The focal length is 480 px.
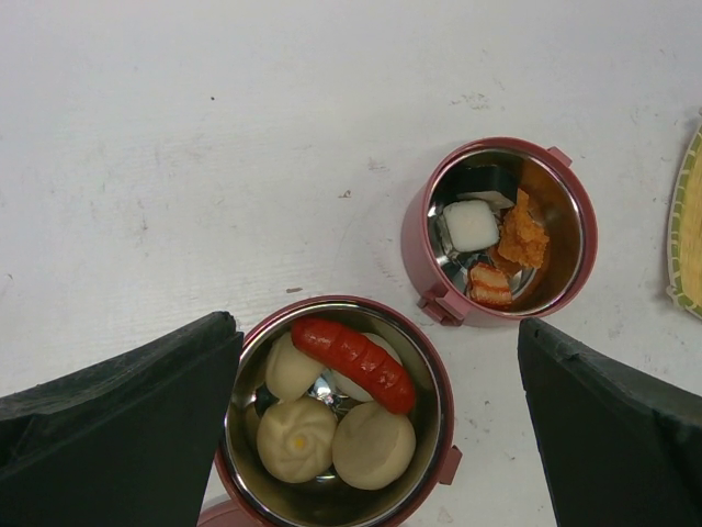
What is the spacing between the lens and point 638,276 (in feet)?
1.409

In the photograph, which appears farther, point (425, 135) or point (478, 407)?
point (425, 135)

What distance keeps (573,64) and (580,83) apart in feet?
0.074

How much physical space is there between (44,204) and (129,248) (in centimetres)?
7.0

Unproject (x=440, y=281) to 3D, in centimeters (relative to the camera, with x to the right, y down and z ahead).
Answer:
(6.6, 1.3, 34.4)

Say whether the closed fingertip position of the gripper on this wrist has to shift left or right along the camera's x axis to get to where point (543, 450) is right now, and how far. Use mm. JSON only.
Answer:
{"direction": "right", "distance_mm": 42}

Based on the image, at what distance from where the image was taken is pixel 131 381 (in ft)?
0.307

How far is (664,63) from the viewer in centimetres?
48.5

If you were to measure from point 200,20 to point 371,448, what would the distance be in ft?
1.242

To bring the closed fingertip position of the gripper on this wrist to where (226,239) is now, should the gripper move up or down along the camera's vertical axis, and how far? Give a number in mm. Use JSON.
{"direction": "up", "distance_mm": 37}

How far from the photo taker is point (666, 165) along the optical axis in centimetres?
45.9

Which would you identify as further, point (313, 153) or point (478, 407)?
point (313, 153)

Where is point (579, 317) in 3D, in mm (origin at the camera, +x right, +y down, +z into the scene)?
(208, 49, 413)

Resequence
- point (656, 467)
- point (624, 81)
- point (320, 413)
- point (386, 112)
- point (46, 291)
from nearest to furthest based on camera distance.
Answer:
point (656, 467)
point (320, 413)
point (46, 291)
point (386, 112)
point (624, 81)

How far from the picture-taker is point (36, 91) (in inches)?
15.44

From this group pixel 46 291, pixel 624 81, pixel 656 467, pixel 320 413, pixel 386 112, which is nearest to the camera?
pixel 656 467

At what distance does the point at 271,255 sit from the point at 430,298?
0.434 feet

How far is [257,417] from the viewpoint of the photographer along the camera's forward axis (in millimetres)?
340

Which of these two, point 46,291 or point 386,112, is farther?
point 386,112

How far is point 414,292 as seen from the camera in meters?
0.398

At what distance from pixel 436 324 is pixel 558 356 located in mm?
289

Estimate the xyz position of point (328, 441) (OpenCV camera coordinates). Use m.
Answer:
(-0.015, 0.124, 0.331)

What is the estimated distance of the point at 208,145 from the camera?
1.318 feet

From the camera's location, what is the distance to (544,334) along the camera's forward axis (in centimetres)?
12.0

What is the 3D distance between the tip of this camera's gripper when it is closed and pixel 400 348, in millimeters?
167

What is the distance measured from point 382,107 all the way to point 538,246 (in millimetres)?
185

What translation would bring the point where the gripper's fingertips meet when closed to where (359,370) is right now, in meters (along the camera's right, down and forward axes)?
(-0.002, 0.049, 0.151)
